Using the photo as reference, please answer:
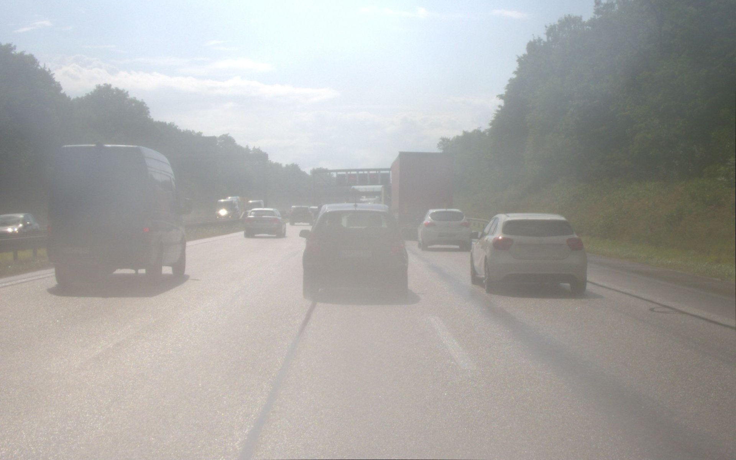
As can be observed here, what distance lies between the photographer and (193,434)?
8.67m

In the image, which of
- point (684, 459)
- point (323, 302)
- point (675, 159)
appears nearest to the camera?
point (684, 459)

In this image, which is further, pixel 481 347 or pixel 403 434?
pixel 481 347

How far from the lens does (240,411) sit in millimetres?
9800

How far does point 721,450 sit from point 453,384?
3.40 m

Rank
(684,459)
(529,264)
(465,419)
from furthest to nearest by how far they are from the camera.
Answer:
(529,264) → (465,419) → (684,459)

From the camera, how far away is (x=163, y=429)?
899cm

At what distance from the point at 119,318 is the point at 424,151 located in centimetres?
4480

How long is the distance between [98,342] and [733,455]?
27.2 feet

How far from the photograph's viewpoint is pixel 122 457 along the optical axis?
7.88 metres

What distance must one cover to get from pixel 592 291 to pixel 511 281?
57.5 inches

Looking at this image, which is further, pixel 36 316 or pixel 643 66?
pixel 643 66

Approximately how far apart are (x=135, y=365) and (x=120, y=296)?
9302 millimetres

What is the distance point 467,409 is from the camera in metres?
10.1

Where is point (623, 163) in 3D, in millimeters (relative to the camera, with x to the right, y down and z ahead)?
(14593, -3453, 74221)

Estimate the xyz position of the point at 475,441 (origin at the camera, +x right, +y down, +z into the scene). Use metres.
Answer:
(0.71, 1.39, 8.55)

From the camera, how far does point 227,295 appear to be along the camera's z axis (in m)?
22.0

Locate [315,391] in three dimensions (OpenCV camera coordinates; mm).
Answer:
(-407, 1348, 10744)

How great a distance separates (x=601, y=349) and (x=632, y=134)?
66665 millimetres

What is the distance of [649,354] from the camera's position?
13.8 metres

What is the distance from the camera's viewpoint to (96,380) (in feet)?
37.9

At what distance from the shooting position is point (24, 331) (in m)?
16.0

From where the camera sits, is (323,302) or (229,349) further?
(323,302)
